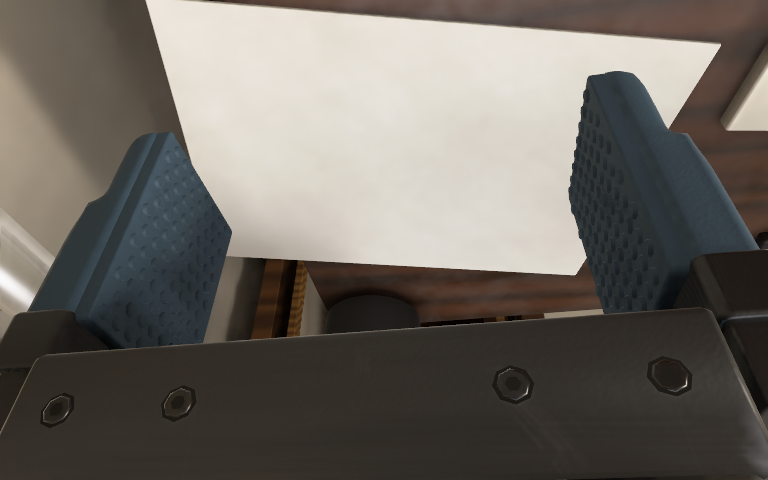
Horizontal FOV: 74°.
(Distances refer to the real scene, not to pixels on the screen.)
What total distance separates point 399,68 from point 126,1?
0.436 meters

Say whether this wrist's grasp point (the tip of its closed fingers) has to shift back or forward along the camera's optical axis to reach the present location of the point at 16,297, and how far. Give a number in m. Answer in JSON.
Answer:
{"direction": "forward", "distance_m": 0.055}

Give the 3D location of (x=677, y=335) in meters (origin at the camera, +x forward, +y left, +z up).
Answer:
(0.062, -0.036, -0.012)

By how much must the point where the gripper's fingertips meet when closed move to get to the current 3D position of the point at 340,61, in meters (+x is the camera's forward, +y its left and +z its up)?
(0.188, 0.027, 0.092)

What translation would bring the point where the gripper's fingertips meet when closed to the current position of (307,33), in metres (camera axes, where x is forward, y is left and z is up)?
(0.174, 0.045, 0.104)

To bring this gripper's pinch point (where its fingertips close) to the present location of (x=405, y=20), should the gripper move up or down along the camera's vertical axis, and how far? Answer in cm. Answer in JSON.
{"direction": "up", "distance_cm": 10.9}

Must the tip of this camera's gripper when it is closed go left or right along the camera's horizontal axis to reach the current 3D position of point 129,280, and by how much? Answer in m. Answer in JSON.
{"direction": "left", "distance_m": 0.050}

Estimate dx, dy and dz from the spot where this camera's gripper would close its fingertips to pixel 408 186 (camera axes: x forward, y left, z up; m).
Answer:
(0.272, -0.020, 0.023)

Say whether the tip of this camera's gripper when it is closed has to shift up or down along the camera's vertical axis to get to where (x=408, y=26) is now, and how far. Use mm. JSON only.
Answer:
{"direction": "up", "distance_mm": 106}

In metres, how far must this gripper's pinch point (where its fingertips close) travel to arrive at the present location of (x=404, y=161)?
0.255

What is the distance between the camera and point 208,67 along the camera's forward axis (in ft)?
1.058

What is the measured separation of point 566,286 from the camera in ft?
1.677

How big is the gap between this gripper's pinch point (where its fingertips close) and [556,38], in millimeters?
227

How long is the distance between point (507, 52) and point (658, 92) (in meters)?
0.107

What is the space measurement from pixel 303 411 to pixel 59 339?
0.050 m

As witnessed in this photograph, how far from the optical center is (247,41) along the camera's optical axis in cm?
30.9

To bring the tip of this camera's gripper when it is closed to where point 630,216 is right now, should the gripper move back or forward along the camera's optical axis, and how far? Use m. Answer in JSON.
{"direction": "back", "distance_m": 0.041}

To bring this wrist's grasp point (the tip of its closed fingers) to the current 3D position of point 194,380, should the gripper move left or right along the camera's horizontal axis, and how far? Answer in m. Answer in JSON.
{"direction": "left", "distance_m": 0.025}

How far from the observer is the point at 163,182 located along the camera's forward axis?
4.53 inches

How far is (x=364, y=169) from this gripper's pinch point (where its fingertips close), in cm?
26.1
